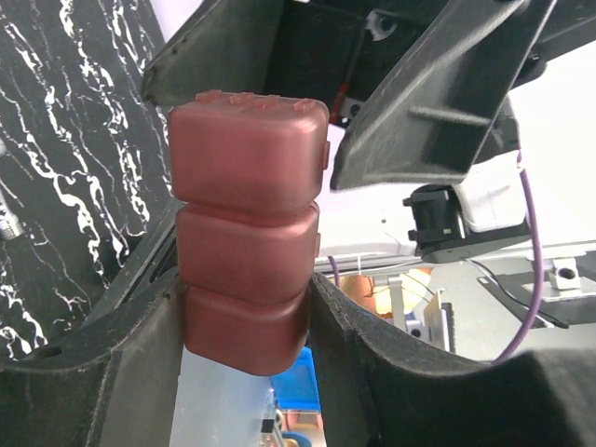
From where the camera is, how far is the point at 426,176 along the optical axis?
151mm

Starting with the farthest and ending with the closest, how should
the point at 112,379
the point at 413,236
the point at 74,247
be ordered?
the point at 413,236 > the point at 74,247 > the point at 112,379

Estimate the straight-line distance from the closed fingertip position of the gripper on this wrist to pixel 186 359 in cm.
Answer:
49.0

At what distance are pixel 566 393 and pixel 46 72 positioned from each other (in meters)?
0.475

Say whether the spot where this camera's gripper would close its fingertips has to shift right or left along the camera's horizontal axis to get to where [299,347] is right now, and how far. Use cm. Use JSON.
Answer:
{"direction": "right", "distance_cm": 2.0}

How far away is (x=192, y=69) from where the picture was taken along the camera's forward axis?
15.1 cm

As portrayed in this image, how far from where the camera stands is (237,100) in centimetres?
10.4

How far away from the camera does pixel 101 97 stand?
467 mm

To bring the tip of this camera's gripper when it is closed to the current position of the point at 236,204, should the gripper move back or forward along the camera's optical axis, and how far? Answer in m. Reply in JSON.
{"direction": "back", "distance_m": 0.043}

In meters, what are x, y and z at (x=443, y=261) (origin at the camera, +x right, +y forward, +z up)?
(0.178, 0.520, -0.047)

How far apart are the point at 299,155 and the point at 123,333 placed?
5.7cm

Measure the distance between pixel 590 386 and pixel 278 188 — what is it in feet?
0.247

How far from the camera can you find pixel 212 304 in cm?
11.8

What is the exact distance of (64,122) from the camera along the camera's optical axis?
398 mm

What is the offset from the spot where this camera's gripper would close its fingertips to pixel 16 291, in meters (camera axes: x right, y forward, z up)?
(-0.219, 0.166, -0.039)

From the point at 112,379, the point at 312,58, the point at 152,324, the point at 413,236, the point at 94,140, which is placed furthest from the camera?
the point at 413,236

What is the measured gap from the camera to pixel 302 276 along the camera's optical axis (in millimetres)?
116

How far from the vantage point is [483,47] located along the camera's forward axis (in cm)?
15.2

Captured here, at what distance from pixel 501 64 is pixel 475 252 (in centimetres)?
38.6

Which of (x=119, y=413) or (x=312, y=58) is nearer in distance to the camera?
(x=119, y=413)

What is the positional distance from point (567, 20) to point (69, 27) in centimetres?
45.9

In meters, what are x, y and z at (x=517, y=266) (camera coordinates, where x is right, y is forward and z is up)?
(0.456, 0.892, -0.091)

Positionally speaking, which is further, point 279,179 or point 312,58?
point 312,58

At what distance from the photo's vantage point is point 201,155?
101 mm

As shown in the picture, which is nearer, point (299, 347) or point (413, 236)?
point (299, 347)

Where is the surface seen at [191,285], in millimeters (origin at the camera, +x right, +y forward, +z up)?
(-33, 120, -19)

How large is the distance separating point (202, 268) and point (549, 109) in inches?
31.01
